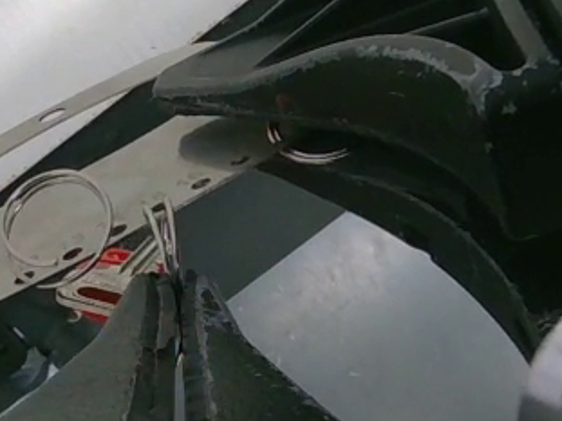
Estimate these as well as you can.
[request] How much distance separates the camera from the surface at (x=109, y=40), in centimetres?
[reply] It's about 36.8cm away.
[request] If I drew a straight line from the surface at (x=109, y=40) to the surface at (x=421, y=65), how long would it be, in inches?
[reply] That's roughly 10.8in.
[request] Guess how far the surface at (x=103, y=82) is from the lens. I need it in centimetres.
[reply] 37.3cm, roughly.
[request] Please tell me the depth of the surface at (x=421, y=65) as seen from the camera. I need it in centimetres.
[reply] About 12.1cm from the camera.
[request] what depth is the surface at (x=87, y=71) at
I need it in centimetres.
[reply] Close to 36.9cm.
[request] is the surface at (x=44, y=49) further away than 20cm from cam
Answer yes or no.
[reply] Yes
